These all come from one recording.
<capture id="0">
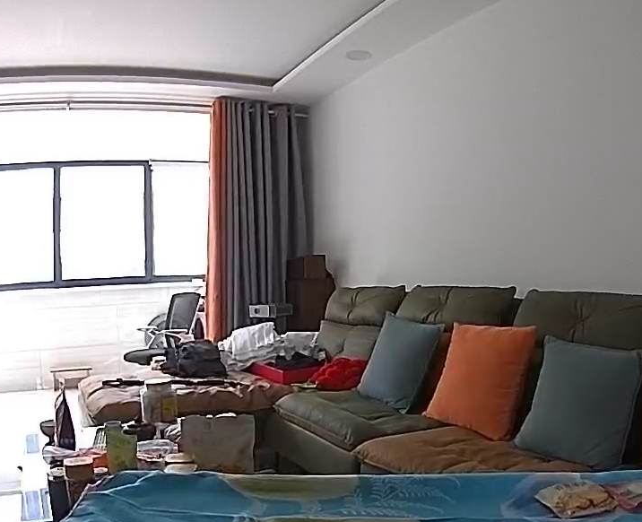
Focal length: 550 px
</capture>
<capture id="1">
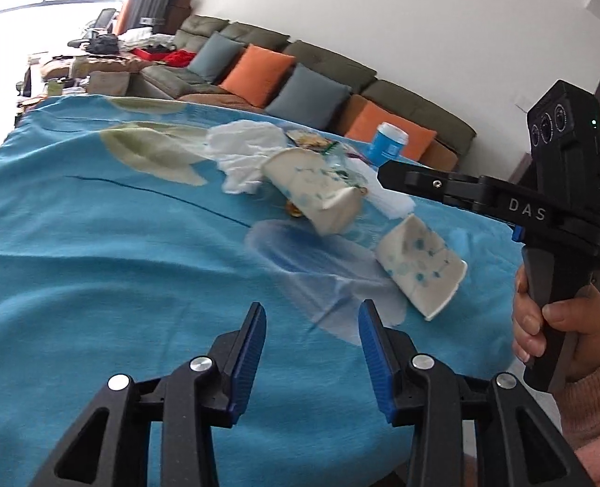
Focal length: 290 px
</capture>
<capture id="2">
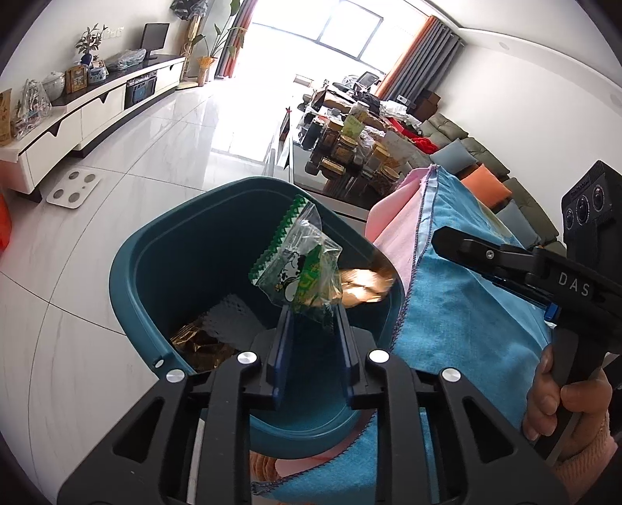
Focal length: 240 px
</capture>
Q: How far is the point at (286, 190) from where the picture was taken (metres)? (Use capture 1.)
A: The distance between the lens and the point at (286, 190) is 0.22 meters.
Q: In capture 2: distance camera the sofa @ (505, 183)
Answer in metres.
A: From where the picture was taken, the sofa @ (505, 183) is about 1.47 meters away.
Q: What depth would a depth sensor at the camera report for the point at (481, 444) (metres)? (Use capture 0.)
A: The camera sees the point at (481, 444) at a depth of 1.62 meters.
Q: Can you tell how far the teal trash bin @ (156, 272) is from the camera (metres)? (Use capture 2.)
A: The picture puts the teal trash bin @ (156, 272) at a depth of 0.15 meters.
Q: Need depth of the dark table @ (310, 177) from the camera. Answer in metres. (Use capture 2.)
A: The camera is separated from the dark table @ (310, 177) by 0.87 meters.
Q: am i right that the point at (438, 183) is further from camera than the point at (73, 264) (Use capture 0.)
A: no
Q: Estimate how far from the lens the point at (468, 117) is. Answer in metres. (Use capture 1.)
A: The depth of the point at (468, 117) is 1.34 meters.
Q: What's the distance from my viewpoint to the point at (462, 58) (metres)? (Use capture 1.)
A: By my estimate, the point at (462, 58) is 1.22 meters from the camera.
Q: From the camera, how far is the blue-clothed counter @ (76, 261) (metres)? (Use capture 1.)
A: Looking through the camera, the blue-clothed counter @ (76, 261) is about 0.13 meters away.
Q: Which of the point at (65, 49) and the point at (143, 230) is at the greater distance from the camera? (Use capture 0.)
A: Measured from the camera, the farther of the point at (65, 49) and the point at (143, 230) is the point at (143, 230).
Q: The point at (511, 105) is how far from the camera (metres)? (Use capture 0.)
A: The distance between the lens and the point at (511, 105) is 2.34 meters.
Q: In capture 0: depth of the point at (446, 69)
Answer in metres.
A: The point at (446, 69) appears at a camera distance of 2.77 meters.
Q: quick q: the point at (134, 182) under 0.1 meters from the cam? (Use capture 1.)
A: no
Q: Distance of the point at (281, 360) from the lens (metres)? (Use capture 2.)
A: The point at (281, 360) has a depth from the camera of 0.08 meters.
